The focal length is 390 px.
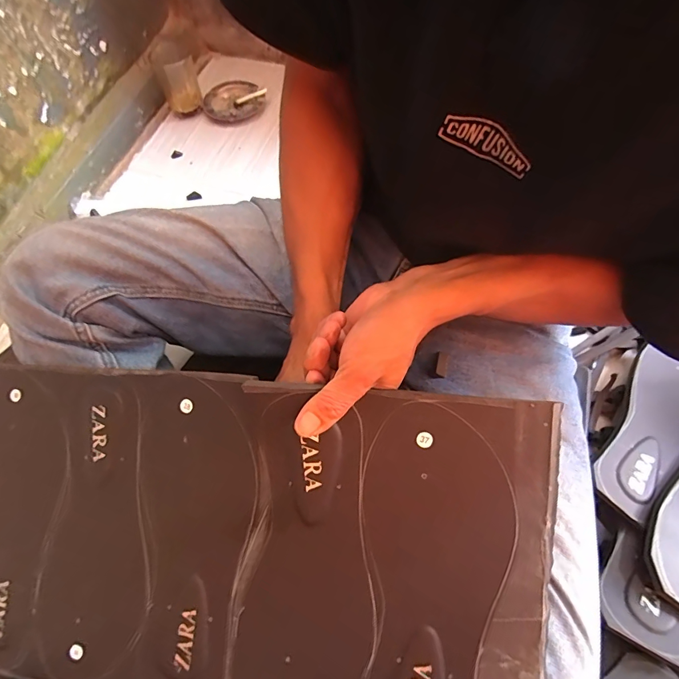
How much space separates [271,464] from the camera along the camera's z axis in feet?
0.929

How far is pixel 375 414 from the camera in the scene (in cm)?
26.9

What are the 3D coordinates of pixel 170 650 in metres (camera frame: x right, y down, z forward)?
(-0.129, 0.237, 0.299)

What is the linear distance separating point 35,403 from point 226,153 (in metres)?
0.537

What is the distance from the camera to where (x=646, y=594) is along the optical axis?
0.347 m

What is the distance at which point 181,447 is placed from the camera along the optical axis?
1.007ft

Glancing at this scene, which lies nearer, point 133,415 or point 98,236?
point 133,415

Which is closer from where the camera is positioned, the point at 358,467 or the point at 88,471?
the point at 358,467

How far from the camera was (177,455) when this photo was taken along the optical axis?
308 mm

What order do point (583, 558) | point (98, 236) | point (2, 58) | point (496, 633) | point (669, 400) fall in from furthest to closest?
point (2, 58) → point (669, 400) → point (98, 236) → point (583, 558) → point (496, 633)

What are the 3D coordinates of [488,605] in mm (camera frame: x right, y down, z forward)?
(98, 176, 260)

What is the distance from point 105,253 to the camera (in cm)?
34.9

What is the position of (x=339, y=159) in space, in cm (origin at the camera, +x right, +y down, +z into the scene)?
(0.0, -14.9, 32.6)

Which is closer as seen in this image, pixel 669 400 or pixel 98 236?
pixel 98 236

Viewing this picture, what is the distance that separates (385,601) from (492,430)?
0.141m

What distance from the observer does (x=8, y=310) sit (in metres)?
0.339

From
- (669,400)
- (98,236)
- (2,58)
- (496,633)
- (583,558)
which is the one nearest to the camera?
(496,633)

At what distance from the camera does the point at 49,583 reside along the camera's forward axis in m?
0.325

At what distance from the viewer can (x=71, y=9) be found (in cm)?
60.9

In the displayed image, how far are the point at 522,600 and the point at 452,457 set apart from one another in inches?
3.95

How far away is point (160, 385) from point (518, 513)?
275mm

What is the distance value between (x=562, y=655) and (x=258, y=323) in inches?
14.36

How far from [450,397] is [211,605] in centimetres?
23.8
